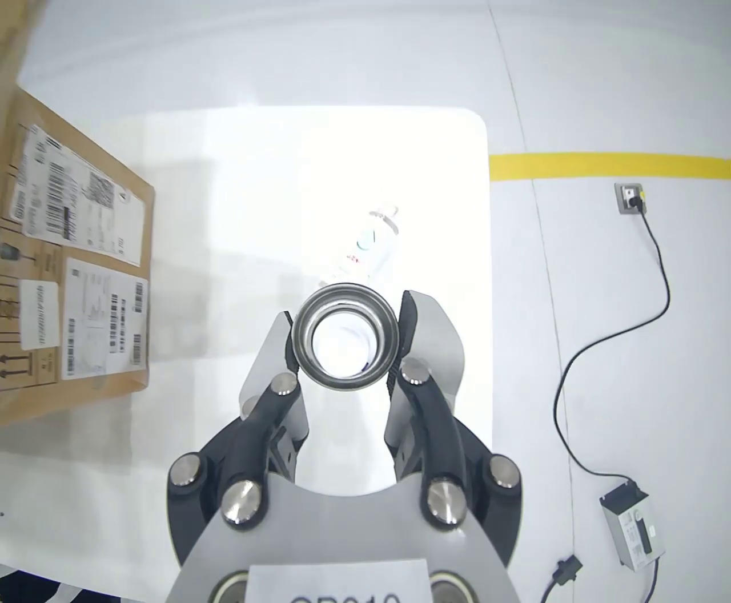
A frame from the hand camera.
Is point [425, 99] more remote from the camera than the box @ [85, 297]? Yes.
i need the depth for the small white plastic bottle @ [369, 246]
I need it in cm. Leave out the unit. 27.2
I'm trying to figure out how much farther back point [617, 524] is than point [121, 480]. Any idea (cm)? Leave out the unit. 46.7
From this vantage point, how far off is point [350, 36] (cm)? Leave out the unit. 100.7
